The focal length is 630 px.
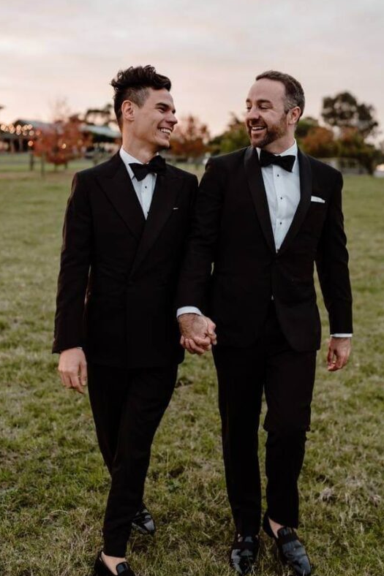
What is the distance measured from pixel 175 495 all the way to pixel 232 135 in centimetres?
5514

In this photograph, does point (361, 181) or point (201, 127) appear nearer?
point (361, 181)

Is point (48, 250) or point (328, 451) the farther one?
point (48, 250)

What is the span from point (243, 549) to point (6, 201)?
24082 mm

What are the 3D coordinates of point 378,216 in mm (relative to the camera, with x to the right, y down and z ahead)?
(7192, -2780, 24061)

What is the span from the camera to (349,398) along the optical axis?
6.28 metres

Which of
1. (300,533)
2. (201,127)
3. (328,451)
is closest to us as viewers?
(300,533)

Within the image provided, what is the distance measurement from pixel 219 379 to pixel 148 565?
1.13 m

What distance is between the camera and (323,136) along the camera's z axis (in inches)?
2255

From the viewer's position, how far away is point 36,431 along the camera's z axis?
208 inches

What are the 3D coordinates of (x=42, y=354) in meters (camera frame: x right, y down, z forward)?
(-1.71, 0.76, 7.25)

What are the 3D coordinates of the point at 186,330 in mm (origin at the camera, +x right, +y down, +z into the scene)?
(-26, 222, 3269)

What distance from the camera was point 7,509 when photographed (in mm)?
4163

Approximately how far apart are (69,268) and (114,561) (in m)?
1.58

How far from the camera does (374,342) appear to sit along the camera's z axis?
8322 millimetres

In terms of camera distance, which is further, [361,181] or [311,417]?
[361,181]

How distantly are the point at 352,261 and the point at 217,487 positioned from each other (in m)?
11.0

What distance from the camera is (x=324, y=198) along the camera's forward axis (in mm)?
3511

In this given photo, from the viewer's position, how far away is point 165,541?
387 cm

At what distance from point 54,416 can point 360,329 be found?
5.02 meters

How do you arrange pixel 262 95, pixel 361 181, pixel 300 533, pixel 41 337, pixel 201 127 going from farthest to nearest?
pixel 201 127, pixel 361 181, pixel 41 337, pixel 300 533, pixel 262 95

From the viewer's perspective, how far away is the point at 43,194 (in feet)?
96.5

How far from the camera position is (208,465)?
4809 mm
